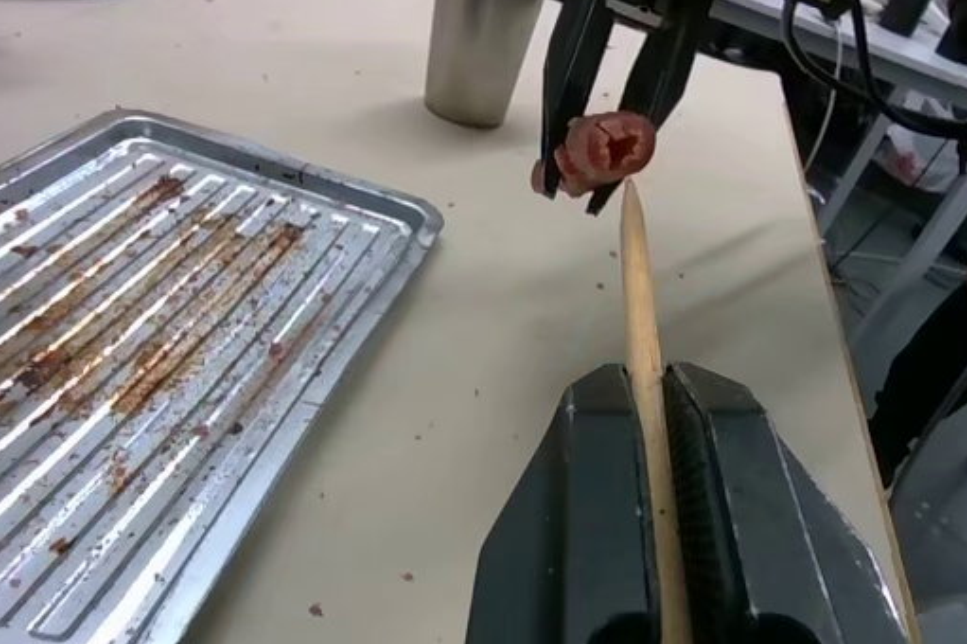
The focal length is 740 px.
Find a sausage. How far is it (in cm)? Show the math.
Pixel: (608, 146)
Edges: (592, 116), (617, 180)
Size in the image = √((617 - 592)² + (180 - 116)²) = 69 px
Real size ≈ 1.6 cm
Distance = focal length · real size / size in the image = 740 · 1.6 / 69 = 17.2 cm
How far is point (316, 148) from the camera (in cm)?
34.6
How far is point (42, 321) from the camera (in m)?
0.217
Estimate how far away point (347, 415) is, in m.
0.223
